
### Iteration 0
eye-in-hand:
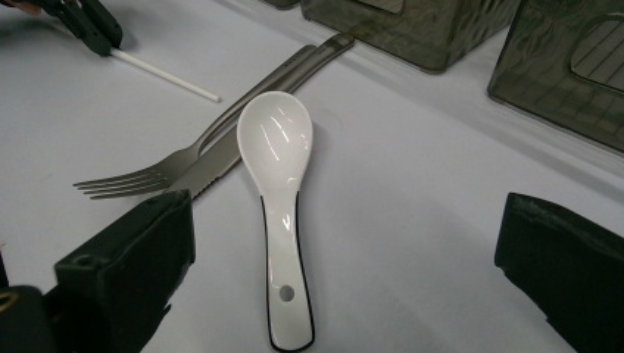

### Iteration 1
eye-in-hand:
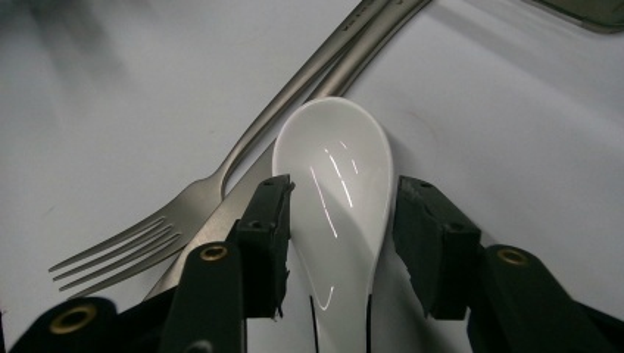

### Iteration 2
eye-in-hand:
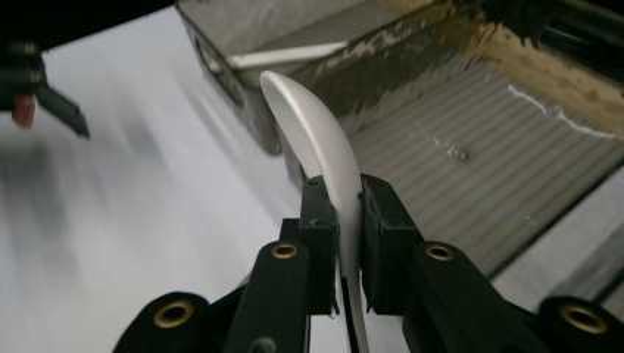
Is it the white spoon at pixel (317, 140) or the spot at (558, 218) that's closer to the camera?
the white spoon at pixel (317, 140)
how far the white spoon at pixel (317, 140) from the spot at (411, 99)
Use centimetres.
~24 centimetres
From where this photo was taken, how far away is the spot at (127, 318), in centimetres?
~21 centimetres
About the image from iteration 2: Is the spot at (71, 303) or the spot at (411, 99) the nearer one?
the spot at (71, 303)
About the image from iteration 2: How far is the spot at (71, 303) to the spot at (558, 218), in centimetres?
~35 centimetres
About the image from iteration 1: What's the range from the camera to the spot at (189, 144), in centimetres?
~15 centimetres
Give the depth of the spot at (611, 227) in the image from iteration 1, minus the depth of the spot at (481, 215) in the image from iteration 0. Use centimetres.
-5 centimetres
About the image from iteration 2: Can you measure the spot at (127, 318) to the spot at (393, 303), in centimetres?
~21 centimetres
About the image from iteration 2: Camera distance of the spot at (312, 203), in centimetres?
~8 centimetres
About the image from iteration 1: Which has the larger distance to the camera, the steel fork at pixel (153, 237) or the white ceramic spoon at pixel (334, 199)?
the steel fork
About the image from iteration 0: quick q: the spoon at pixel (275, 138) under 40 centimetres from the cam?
yes
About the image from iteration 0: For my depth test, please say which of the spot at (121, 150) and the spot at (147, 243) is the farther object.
the spot at (121, 150)
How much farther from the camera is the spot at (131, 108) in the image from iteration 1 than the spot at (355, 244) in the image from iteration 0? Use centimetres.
3 centimetres
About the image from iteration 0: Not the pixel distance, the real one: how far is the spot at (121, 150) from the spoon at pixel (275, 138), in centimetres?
~11 centimetres
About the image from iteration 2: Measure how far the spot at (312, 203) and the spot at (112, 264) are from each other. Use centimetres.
~22 centimetres
